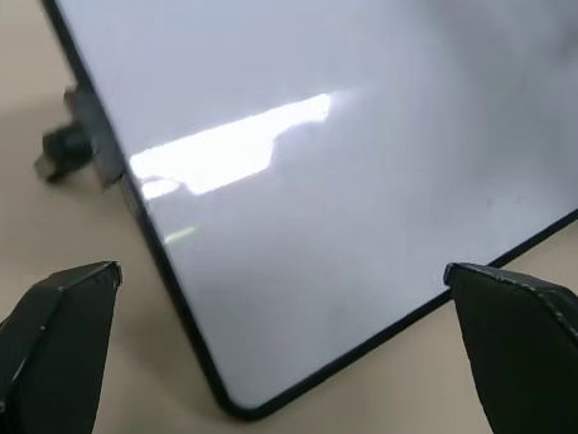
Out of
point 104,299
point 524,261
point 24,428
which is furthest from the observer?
point 524,261

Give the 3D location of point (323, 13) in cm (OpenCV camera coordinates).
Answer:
(1.2, -7.4, 18.6)

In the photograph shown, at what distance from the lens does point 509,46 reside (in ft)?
0.744

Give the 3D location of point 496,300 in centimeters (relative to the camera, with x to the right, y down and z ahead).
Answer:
(3.6, 1.5, 8.9)

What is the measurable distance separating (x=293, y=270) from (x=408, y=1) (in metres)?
0.119

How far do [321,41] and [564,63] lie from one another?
131 mm

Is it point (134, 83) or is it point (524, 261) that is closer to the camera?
point (134, 83)

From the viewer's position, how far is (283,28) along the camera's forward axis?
17.7 centimetres

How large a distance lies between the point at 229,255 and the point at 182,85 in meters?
0.057

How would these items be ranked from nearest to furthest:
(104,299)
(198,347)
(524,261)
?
1. (104,299)
2. (198,347)
3. (524,261)

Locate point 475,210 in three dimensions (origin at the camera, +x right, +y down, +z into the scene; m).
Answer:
(0.073, -0.003, 0.204)

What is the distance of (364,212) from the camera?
0.180 m

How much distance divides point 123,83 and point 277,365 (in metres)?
0.099

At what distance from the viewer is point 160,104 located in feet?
0.507

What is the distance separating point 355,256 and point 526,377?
98 mm

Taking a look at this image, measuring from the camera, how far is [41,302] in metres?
0.071

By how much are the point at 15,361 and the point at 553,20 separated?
264 mm

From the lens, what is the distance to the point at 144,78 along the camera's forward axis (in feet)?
0.504

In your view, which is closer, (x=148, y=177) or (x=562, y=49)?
(x=148, y=177)

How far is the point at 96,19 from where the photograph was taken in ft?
0.490

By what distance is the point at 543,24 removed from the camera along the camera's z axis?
0.239 metres

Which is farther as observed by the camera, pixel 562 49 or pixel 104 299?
pixel 562 49

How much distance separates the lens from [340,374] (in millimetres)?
177
